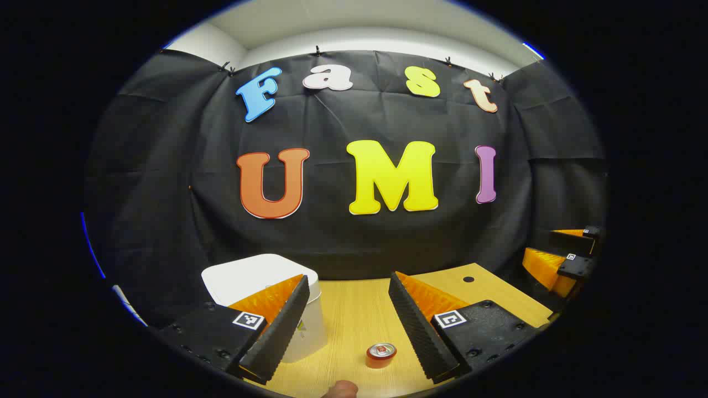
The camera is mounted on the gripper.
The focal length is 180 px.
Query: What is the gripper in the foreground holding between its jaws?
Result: The gripper isn't holding anything; its jaws are open.
Query: Can you see whether the wooden desktop at 354,315 or the spot at pixel 453,266 is farther from the camera? Answer in a sentence.
Result: As for the wooden desktop at 354,315 and the spot at pixel 453,266, the farther away is the spot at pixel 453,266.
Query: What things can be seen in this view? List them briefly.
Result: Wooden table, white container, small round red object, colourful letters, black cloth, gripper jaws
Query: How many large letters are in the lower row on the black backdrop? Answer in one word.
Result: Three
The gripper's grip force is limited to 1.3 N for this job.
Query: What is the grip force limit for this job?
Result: The grip force limit is 1.3 N.
